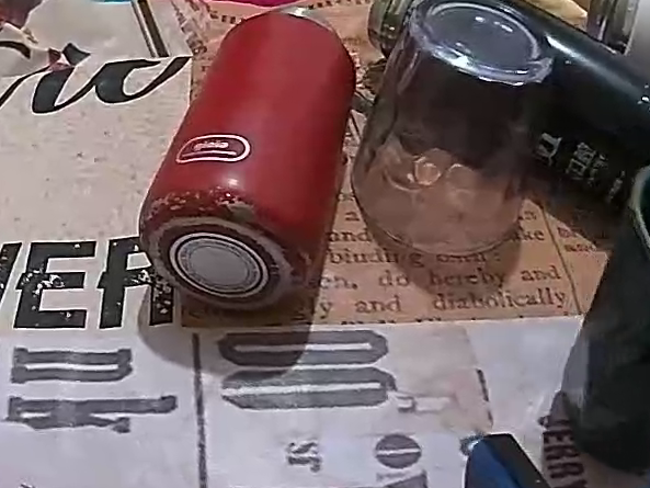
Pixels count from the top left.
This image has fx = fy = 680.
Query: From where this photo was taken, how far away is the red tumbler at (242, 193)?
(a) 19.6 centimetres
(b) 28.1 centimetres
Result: (a)
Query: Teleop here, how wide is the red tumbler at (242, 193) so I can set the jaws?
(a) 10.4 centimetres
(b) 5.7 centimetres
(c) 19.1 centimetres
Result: (b)
